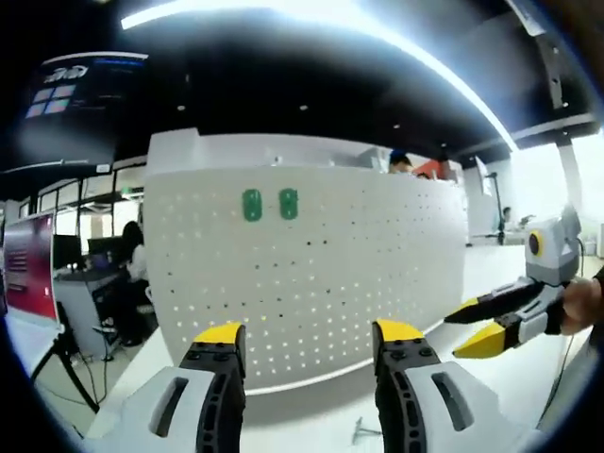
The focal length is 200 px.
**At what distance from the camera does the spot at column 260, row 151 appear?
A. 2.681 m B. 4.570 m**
A

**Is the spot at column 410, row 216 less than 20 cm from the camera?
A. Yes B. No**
B

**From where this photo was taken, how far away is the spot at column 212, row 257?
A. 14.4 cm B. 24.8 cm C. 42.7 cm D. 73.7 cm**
B

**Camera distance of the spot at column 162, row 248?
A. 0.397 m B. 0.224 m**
B

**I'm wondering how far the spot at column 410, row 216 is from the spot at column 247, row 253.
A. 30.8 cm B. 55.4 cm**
A

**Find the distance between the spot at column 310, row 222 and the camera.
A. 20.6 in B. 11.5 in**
B

